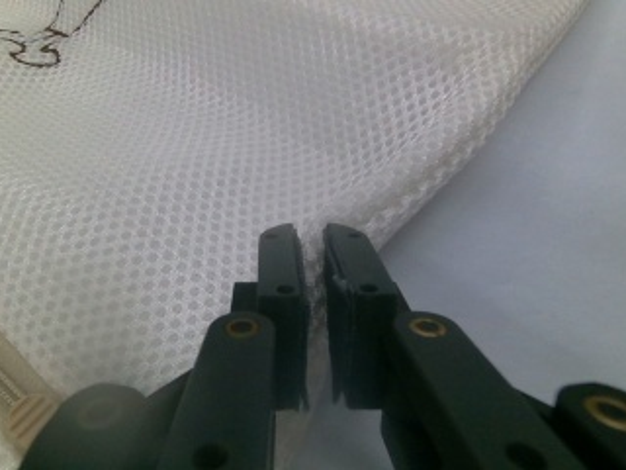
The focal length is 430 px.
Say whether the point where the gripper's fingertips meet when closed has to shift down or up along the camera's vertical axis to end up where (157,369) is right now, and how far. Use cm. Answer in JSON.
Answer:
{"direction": "down", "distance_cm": 2.5}

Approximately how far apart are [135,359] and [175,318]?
0.014m

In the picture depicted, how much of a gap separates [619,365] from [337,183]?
9.7 cm

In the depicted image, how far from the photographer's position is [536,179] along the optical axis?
152 mm

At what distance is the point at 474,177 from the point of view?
0.483 feet

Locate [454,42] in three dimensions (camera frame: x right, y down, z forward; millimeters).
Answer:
(52, -71, 161)

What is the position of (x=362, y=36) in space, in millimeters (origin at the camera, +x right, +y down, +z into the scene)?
(19, -79, 171)

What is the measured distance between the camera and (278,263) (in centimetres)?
8.8

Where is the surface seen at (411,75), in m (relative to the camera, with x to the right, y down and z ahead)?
(0.036, -0.059, 0.161)

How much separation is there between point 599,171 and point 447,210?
5.9cm

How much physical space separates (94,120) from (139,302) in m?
0.112

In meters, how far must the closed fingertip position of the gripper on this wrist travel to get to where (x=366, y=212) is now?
0.026

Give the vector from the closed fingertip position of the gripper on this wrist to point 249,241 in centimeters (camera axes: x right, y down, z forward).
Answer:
(-1.8, -0.4, 2.1)

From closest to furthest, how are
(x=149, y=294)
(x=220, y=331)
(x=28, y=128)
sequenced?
(x=220, y=331) < (x=149, y=294) < (x=28, y=128)

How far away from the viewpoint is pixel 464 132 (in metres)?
0.142

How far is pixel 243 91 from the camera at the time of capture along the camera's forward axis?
0.613 ft

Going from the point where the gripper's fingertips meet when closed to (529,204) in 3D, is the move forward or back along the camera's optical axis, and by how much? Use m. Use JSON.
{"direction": "forward", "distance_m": 0.034}

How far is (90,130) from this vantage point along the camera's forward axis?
0.177 metres

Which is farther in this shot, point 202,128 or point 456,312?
point 202,128

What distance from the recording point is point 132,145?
0.561 feet

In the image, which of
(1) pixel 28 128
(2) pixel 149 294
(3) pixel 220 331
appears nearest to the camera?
(3) pixel 220 331

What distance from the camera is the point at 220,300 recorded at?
0.368ft

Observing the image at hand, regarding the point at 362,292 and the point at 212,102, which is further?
the point at 212,102

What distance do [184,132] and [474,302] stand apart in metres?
0.129

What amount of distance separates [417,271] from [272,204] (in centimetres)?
5.3

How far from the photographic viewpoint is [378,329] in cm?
7.5

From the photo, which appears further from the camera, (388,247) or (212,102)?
(212,102)
